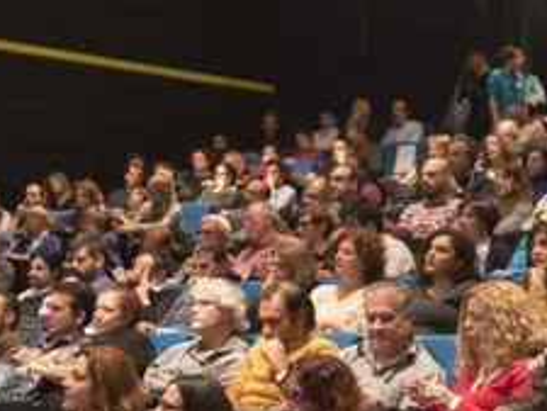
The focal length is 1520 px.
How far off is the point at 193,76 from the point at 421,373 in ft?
23.0

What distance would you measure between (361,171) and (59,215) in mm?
1932

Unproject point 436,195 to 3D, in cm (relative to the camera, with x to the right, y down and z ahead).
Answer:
(65, -4, 607)

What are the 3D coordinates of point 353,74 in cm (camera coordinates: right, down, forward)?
(56, -92, 1061)

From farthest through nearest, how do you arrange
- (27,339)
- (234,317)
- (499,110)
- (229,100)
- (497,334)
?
(229,100) > (499,110) > (27,339) > (234,317) > (497,334)

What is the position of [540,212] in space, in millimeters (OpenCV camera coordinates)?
(933, 26, 5263)

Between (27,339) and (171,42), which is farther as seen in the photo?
(171,42)

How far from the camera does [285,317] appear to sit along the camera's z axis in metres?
3.82

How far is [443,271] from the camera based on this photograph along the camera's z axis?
4.43 m

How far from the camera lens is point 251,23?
10781 mm

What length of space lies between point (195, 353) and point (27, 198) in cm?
456

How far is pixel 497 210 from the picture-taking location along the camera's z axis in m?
5.45

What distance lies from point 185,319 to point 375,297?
182 cm

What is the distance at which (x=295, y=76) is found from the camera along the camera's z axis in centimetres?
1084

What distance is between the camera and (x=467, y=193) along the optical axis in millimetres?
6270

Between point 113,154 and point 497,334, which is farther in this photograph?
point 113,154

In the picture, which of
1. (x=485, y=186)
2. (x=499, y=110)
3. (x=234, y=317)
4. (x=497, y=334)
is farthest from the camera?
(x=499, y=110)

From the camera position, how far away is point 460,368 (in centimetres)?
339

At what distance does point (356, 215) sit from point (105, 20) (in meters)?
4.27

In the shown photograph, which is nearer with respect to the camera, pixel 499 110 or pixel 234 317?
pixel 234 317

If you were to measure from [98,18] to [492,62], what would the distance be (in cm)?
260

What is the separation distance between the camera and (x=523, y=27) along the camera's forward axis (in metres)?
10.3

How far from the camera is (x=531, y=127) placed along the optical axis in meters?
6.98
